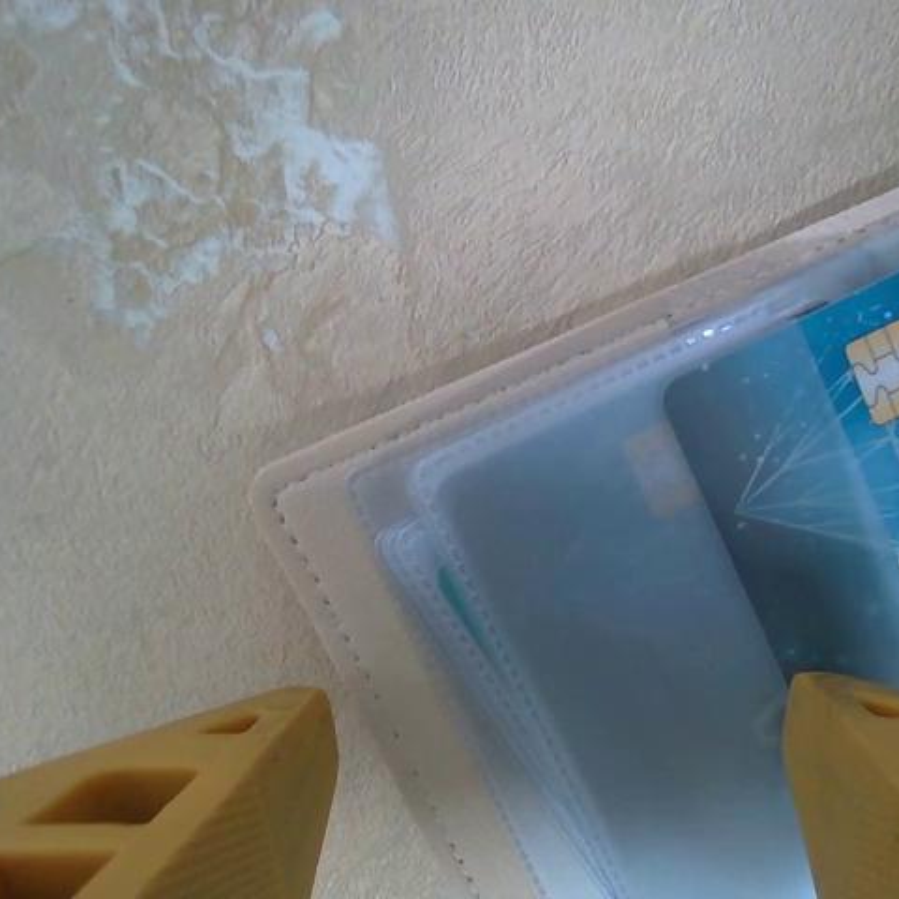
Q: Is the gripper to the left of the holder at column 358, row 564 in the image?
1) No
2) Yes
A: 1
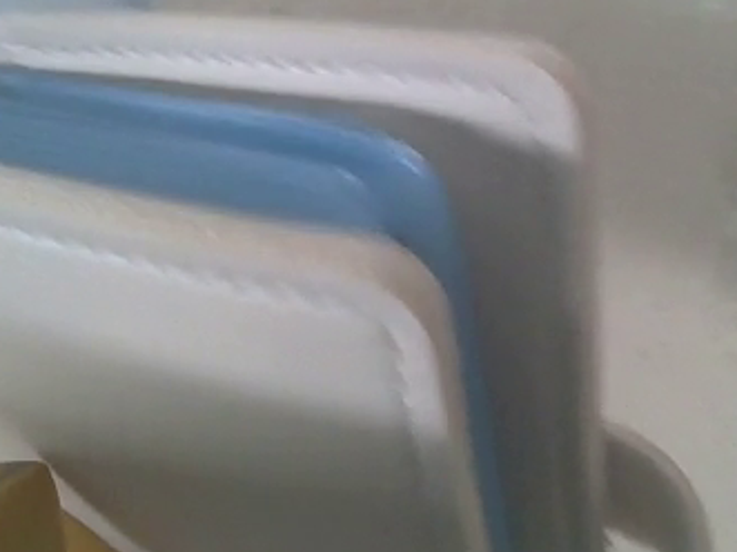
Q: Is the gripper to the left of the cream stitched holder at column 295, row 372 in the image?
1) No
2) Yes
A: 1
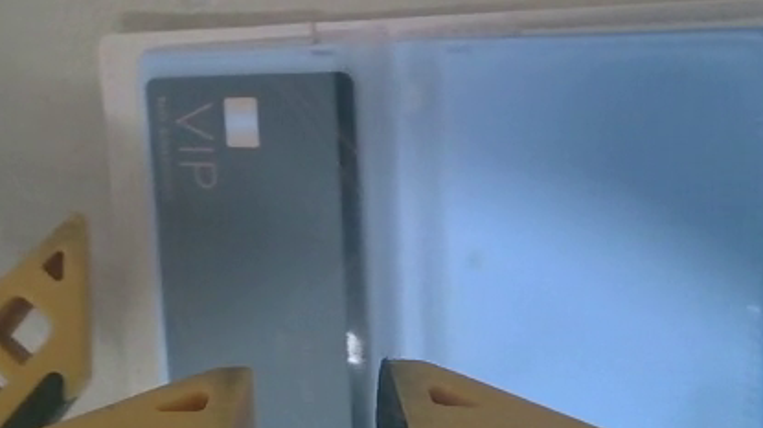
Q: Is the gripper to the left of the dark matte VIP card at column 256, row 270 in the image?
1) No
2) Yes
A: 1
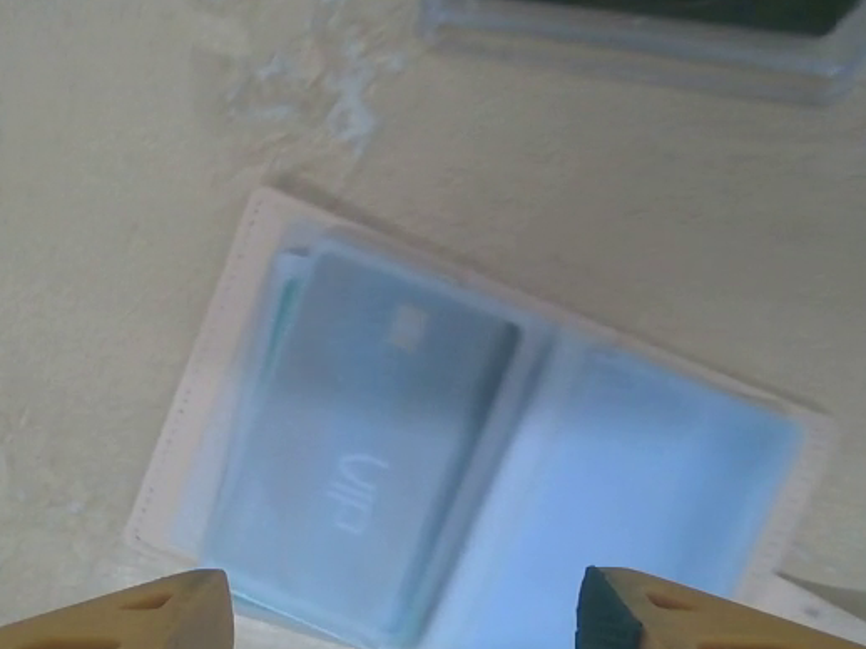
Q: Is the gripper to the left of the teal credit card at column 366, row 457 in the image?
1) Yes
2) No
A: 2
